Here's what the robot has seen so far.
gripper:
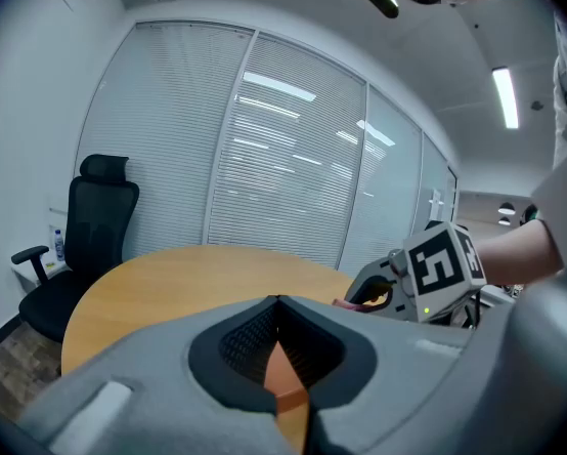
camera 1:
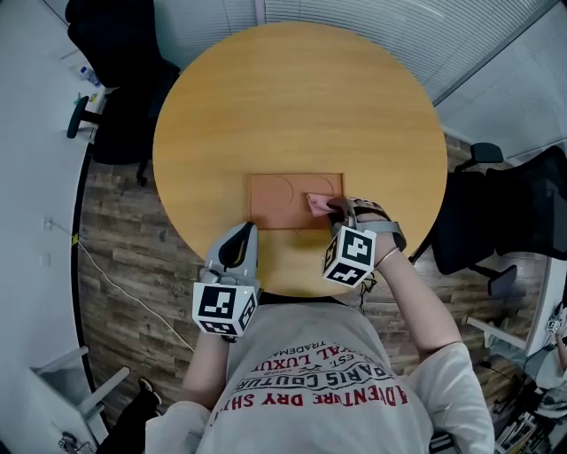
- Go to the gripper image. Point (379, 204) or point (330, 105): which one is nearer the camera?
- Point (330, 105).
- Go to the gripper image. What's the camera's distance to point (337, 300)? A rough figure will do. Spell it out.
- Twenty-two centimetres.
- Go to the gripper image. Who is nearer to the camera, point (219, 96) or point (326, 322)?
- Point (326, 322).
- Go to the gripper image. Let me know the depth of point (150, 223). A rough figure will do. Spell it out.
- Eighty-four centimetres.
